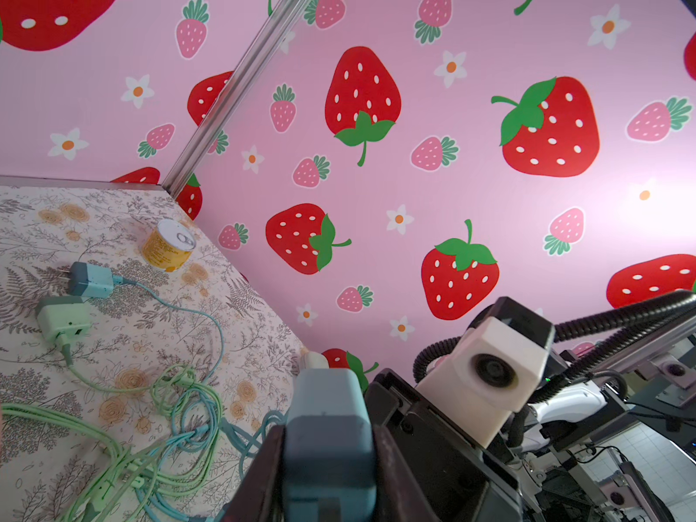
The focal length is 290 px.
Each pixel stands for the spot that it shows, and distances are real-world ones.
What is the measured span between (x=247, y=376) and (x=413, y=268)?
0.436 m

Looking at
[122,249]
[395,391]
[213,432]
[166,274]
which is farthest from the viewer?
[166,274]

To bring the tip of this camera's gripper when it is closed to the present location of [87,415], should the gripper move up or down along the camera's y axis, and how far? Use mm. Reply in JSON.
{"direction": "down", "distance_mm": 108}

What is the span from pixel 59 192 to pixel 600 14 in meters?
0.994

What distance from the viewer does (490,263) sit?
693 mm

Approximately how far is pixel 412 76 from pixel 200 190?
0.582m

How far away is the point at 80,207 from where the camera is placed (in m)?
0.482

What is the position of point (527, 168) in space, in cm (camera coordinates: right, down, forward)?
(37.2, -17.9, 64.3)

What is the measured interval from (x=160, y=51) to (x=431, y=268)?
674mm

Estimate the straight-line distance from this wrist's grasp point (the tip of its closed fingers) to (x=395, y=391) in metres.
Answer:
0.119

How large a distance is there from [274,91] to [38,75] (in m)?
0.419

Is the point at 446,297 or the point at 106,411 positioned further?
the point at 446,297

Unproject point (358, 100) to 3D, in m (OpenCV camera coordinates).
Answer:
(0.020, -0.334, 0.669)

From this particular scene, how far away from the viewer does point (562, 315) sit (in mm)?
695

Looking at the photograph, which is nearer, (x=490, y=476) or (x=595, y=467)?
(x=490, y=476)

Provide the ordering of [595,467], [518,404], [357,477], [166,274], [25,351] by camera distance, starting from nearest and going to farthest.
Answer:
[357,477] < [518,404] < [25,351] < [166,274] < [595,467]

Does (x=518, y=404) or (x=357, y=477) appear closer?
(x=357, y=477)

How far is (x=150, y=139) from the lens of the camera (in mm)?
617

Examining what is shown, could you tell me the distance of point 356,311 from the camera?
0.767 metres

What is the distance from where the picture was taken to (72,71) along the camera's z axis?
0.419 metres

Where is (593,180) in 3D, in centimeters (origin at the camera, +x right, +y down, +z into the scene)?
(49.3, -15.0, 62.9)

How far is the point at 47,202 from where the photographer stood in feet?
1.439

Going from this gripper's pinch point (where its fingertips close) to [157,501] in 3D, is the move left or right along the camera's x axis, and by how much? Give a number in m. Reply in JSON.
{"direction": "left", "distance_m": 0.205}

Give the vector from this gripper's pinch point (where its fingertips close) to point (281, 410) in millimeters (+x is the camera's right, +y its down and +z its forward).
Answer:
(-120, 209, 439)

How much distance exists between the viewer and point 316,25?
65.6cm

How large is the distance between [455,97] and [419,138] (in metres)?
0.098

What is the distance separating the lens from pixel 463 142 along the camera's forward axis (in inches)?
25.65
